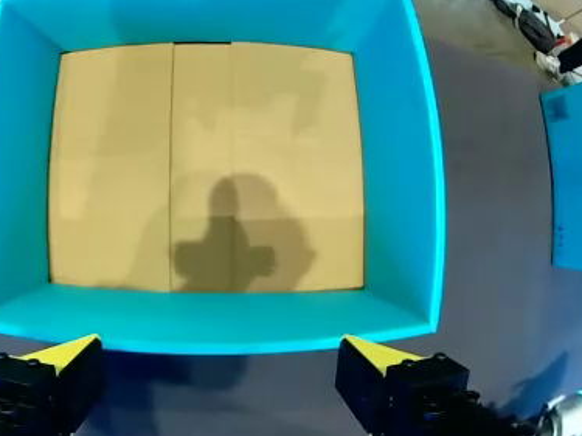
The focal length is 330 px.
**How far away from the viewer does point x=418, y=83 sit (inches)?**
9.5 inches

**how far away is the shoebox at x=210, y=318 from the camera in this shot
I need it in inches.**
9.8 inches

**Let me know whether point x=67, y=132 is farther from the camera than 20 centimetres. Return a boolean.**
true

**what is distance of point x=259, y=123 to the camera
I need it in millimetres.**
340 millimetres

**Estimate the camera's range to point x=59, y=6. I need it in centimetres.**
20.1 centimetres

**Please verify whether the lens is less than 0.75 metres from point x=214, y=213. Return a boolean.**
true

